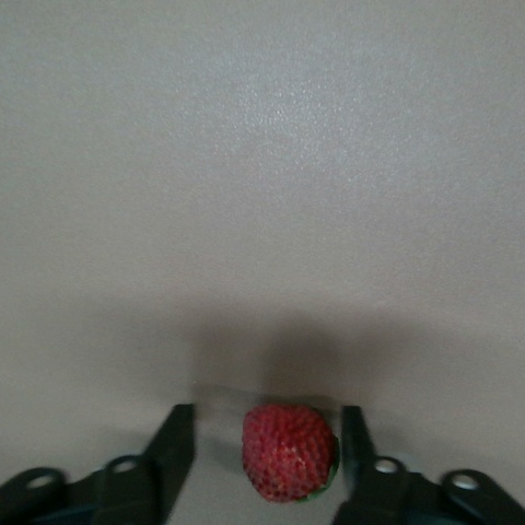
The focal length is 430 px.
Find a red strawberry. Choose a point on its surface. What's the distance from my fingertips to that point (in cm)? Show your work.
Where the fingertips would meet: pixel (266, 427), depth ≈ 16.4 cm
Red strawberry: pixel (291, 451), depth ≈ 12.8 cm
Ahead = object depth − fingertip depth = 12.8 − 16.4 = -3.6 cm
Right of the fingertips ≈ 1.0 cm
Down from the fingertips ≈ -0.7 cm
Distance = √(ahead² + right² + down²) = √((-3.6)² + 1.0² + (-0.7)²) = 3.8 cm
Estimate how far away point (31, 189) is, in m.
0.152
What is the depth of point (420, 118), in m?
0.146
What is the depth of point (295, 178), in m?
0.149
